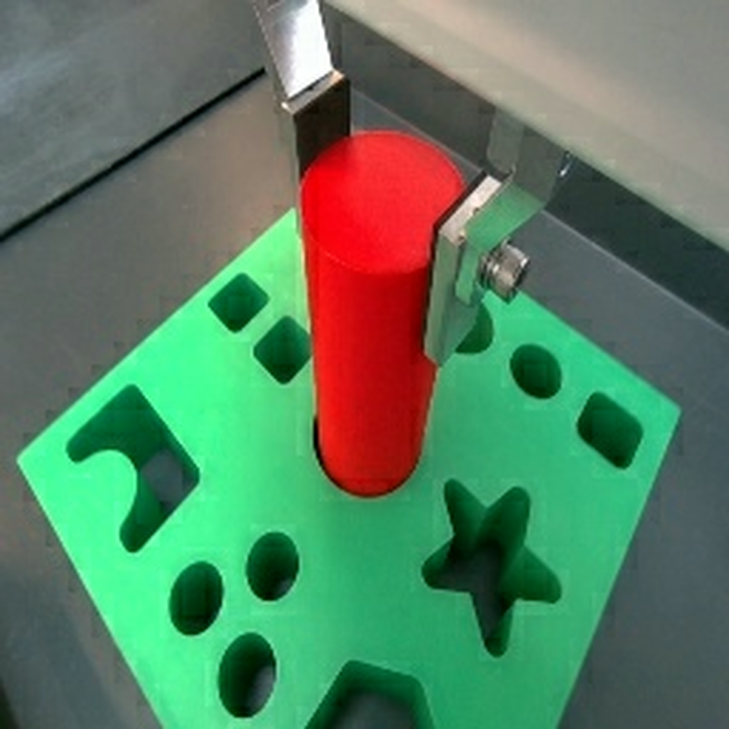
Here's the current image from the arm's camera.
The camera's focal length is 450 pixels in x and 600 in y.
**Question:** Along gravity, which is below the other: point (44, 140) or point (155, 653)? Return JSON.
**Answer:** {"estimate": "point (44, 140)"}

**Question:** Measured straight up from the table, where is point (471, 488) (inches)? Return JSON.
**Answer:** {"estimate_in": 2}

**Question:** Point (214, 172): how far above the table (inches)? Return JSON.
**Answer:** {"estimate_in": 0}

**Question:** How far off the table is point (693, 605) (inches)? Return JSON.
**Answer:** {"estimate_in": 0}

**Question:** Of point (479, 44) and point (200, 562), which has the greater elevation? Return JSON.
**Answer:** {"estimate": "point (479, 44)"}

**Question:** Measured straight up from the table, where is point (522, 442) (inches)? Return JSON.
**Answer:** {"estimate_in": 2}

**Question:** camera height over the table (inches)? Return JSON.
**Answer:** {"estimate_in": 9}

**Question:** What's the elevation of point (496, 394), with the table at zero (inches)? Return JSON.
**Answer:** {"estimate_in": 2}

